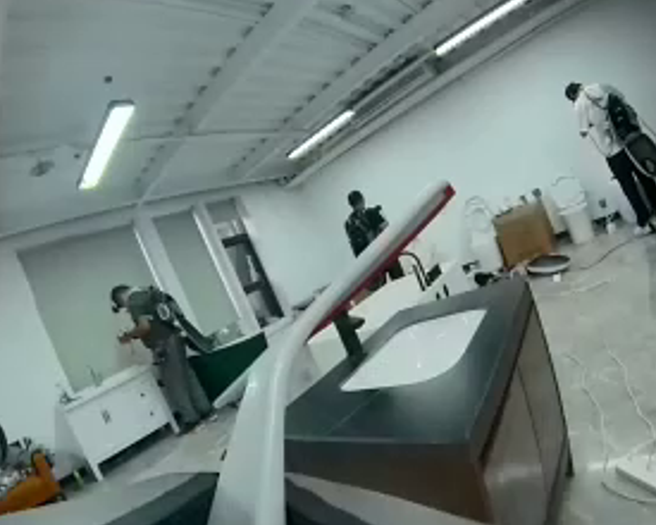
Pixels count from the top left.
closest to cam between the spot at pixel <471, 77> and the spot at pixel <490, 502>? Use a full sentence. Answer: In the depth comparison of the spot at pixel <471, 77> and the spot at pixel <490, 502>, the closer one is the spot at pixel <490, 502>.
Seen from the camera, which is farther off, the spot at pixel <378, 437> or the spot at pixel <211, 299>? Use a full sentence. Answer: As for the spot at pixel <378, 437> and the spot at pixel <211, 299>, the farther away is the spot at pixel <211, 299>.
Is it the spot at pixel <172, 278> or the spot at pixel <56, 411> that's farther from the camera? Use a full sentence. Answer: Of the spot at pixel <172, 278> and the spot at pixel <56, 411>, the one farther from the camera is the spot at pixel <172, 278>.
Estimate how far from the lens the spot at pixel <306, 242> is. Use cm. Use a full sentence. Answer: The spot at pixel <306, 242> sits 632 cm from the camera.
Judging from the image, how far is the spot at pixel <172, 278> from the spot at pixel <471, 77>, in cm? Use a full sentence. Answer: distance from the spot at pixel <172, 278> to the spot at pixel <471, 77> is roughly 476 cm
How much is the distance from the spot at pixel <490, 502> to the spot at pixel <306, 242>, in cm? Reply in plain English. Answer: Straight-line distance, the spot at pixel <490, 502> to the spot at pixel <306, 242>: 590 cm.
